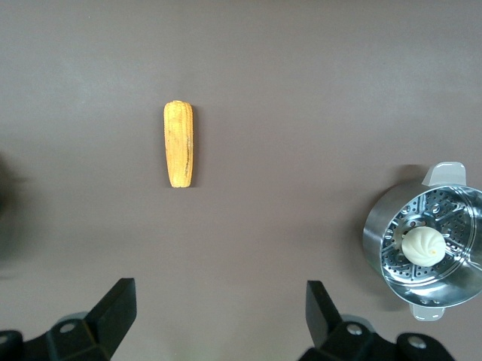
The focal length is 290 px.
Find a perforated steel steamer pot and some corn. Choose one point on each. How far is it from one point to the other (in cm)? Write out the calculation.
Perforated steel steamer pot: pixel (439, 203), depth ≈ 56.8 cm
Corn: pixel (178, 112), depth ≈ 49.8 cm
Offset across the image ≈ 52.3 cm
Depth offset = 56.8 - 49.8 = 7.0 cm
Total distance = √(offset across the image² + depth offset²) = √(52.3² + 7.0²) = 52.8 cm
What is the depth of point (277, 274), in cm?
60.2
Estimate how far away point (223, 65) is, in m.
0.524
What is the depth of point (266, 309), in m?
0.617
